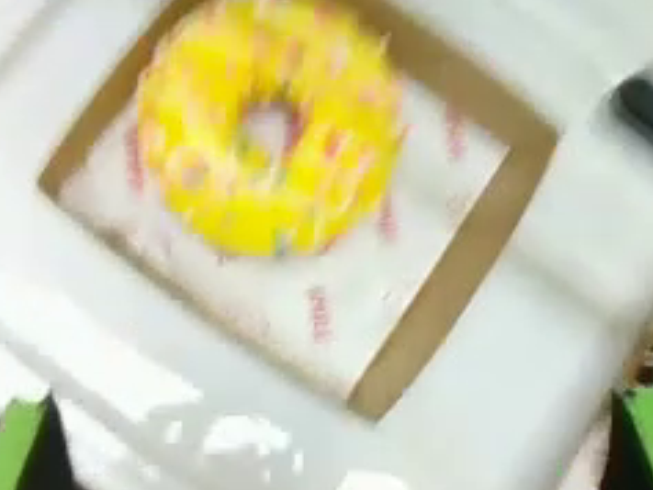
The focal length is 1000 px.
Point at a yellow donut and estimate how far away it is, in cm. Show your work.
Position in the image: (271, 100)
Edges: (139, 123), (400, 123)
Size in pixels = 400 - 139 = 261 px
Physical size ≈ 9.1 cm
Depth = focal length * physical size / size in pixels = 1000 * 9.1 / 261 = 34.9 cm
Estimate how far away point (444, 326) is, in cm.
34.3
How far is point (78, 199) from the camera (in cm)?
34.0
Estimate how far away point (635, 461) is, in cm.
11.8
